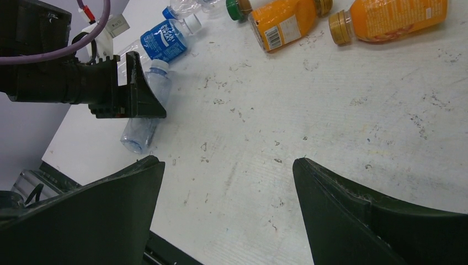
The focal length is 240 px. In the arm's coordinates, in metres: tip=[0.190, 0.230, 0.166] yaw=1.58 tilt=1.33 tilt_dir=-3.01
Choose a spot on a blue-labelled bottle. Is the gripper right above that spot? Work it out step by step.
Blue-labelled bottle: pixel (165, 40)
Where the gripper would land: (295, 199)
Error right in the picture ≈ -0.200 m
Error up in the picture ≈ 0.301 m
Picture right, in the arm's axes = (cos(yaw), sin(yaw)) = (cos(1.58), sin(1.58)) = (-0.009, 1.000)
Picture up, in the arm's axes = (-sin(yaw), cos(yaw)) = (-1.000, -0.009)
Move = error right · picture right + error up · picture up = -0.200 · (-0.009, 1.000) + 0.301 · (-1.000, -0.009) = (-0.299, -0.203) m
Goal = tip + move = (0.190, 0.230) + (-0.299, -0.203) = (-0.109, 0.027) m
Length of the move = √((-0.299)² + (-0.203)²) = 0.361 m
Lined up (within 0.02 m)? 0.361 ≥ 0.02, so no
